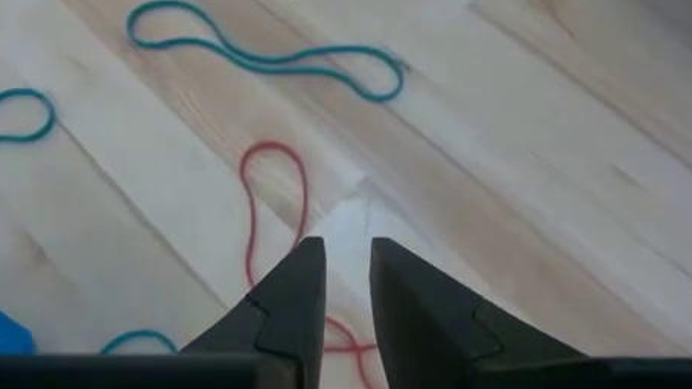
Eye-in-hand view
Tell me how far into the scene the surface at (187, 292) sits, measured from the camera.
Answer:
~21.5 cm
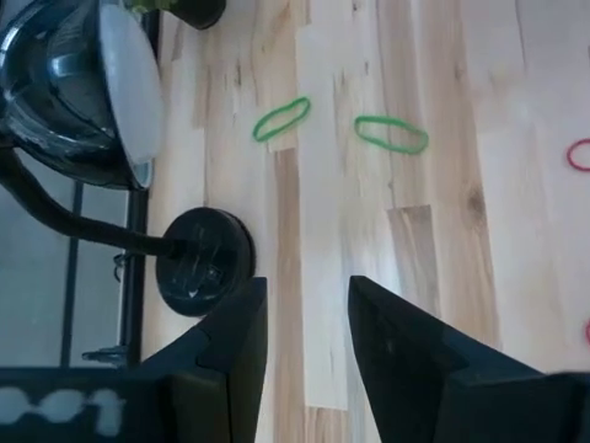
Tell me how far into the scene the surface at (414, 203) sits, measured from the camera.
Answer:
~37.4 cm
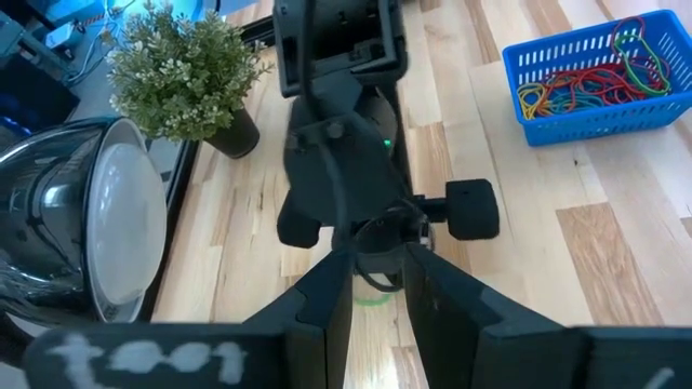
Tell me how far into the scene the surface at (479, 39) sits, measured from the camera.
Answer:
~49.2 cm
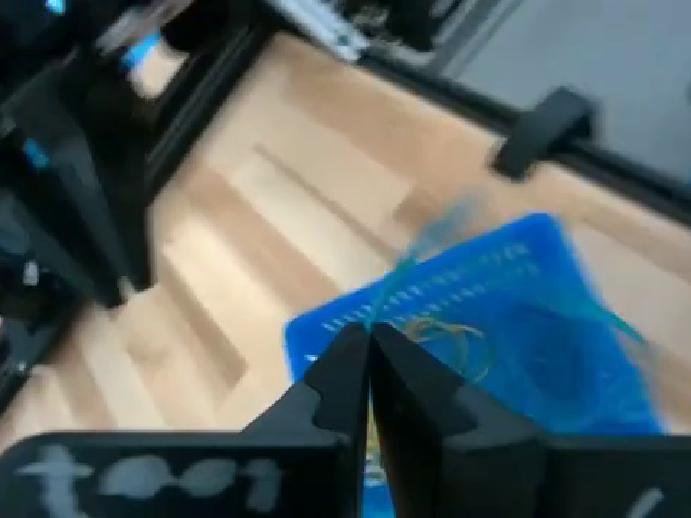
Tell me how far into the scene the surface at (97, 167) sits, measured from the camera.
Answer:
~16.0 cm
